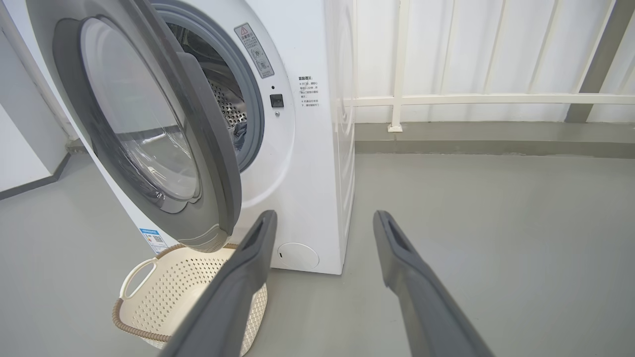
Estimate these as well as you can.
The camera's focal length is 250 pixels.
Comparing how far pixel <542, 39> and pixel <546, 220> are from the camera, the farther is pixel <542, 39>.
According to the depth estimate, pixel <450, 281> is 54.6 cm from the camera.
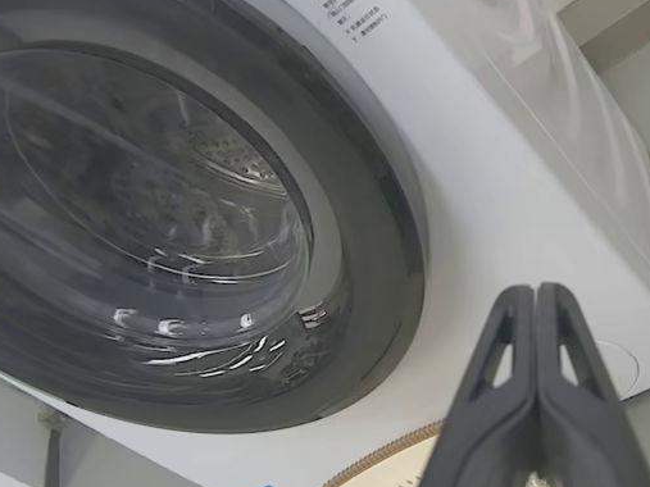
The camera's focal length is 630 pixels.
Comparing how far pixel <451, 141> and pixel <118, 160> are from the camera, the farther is pixel <118, 160>.
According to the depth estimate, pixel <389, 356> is 51.1 cm from the camera.
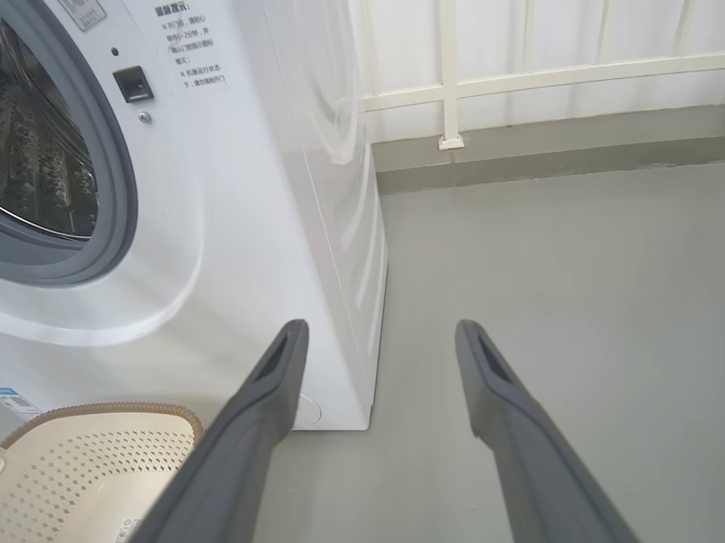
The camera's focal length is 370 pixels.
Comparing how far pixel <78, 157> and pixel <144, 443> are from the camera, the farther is pixel <78, 157>.
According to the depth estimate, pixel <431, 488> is 40.9 cm from the camera.
